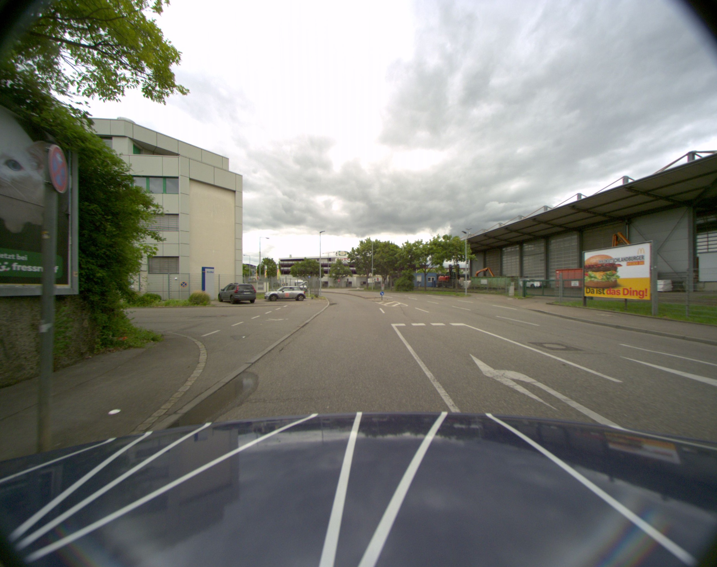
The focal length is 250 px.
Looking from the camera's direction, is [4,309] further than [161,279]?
No

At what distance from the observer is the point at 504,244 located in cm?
4696

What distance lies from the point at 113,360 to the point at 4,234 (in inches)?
113

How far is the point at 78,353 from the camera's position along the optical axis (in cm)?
486

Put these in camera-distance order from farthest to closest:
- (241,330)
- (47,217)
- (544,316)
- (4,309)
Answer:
(544,316), (241,330), (47,217), (4,309)

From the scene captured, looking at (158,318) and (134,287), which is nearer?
(134,287)

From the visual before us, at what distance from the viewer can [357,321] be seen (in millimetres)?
10835

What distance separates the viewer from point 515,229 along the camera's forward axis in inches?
1507

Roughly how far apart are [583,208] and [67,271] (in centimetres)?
3764

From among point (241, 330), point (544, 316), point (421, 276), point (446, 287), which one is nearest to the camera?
point (241, 330)

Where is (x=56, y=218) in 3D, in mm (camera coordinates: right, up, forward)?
(-5179, 1155, 4289)

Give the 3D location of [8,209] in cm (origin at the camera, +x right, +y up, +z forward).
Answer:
(-512, 112, 366)

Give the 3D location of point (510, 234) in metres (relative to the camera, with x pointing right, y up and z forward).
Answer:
(24.58, 8.44, 41.08)

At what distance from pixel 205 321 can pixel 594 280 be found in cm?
2062

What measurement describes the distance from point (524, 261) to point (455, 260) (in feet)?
56.9

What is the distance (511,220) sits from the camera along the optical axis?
116 feet

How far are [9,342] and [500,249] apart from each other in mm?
55419

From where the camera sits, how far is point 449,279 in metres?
42.7

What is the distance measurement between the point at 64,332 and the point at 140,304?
11.9ft

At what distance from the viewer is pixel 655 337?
771cm

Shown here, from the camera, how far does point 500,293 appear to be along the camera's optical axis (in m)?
28.5

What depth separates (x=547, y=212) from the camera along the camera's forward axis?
30.4 m

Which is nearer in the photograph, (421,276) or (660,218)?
(660,218)
